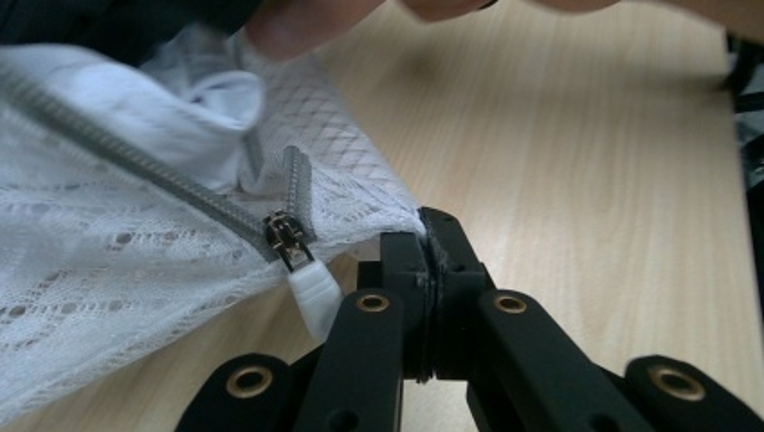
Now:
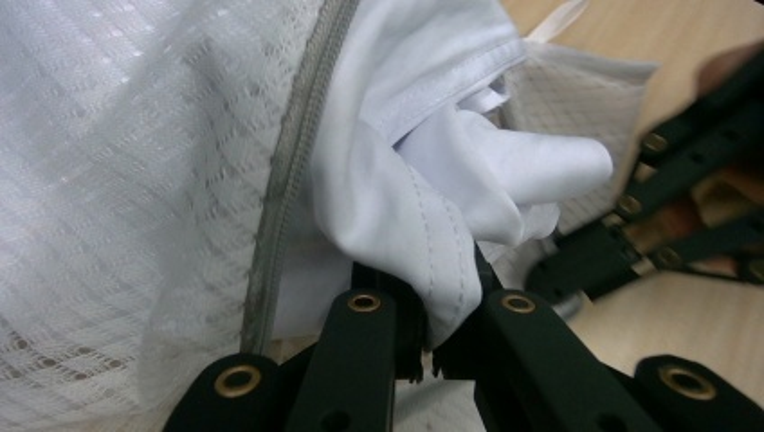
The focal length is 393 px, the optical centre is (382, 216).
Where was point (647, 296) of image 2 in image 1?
[529, 135]
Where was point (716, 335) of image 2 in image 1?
[594, 159]
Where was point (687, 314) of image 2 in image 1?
[567, 145]
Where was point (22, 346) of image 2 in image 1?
out of view
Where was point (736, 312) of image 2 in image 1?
[606, 136]
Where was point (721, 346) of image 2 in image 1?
[600, 167]
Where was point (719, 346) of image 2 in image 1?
[598, 167]
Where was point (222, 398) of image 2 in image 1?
on the gripper
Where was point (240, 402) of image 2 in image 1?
on the gripper
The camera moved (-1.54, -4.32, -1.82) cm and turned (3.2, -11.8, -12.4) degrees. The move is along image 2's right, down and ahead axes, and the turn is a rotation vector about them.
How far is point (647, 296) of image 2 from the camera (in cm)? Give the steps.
In image 1: (529, 135)
Lens distortion: small
With the camera's turn undone = (529, 135) rotated by (-3.2, 11.8, 12.4) degrees = (642, 196)
Parallax in y = 196 − 296 = -100 px
Pixels from centre = 196 − 216 = -20 px
Depth = (focal length × move down − pixels from centre × move ahead) / parallax = (393 × (-4.32) − (-20) × (-1.82)) / (-100) = (-1697.76 − 36.4) / (-100) = -1734.16 / (-100) = 17.3 cm
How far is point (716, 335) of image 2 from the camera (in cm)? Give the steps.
In image 1: (594, 159)
Lens distortion: small
With the camera's turn undone = (594, 159) rotated by (-3.2, 11.8, 12.4) degrees = (718, 237)
Parallax in y = 237 − 335 = -98 px
Pixels from centre = 237 − 216 = 21 px
Depth = (focal length × move down − pixels from centre × move ahead) / parallax = (393 × (-4.32) − 21 × (-1.82)) / (-98) = (-1697.76 − (-38.22)) / (-98) = -1659.54 / (-98) = 16.9 cm
